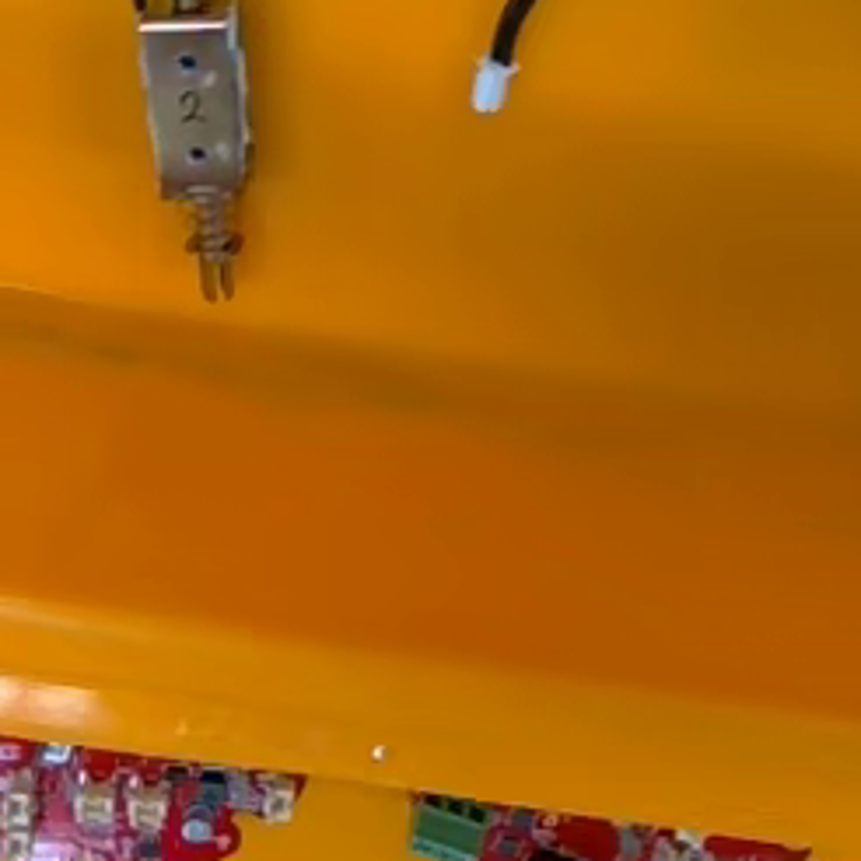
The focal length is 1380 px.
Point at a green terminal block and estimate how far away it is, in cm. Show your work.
Location: (446, 831)
Opposite edges: (410, 824), (485, 839)
Apparent span = √((485 - 410)² + (839 - 824)²) = 76 px
True span ≈ 1.7 cm
Distance from the camera = focal length × true span / apparent span = 1380 × 1.7 / 76 = 30.9 cm
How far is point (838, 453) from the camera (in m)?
0.255
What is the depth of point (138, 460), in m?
0.218
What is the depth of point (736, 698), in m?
0.203
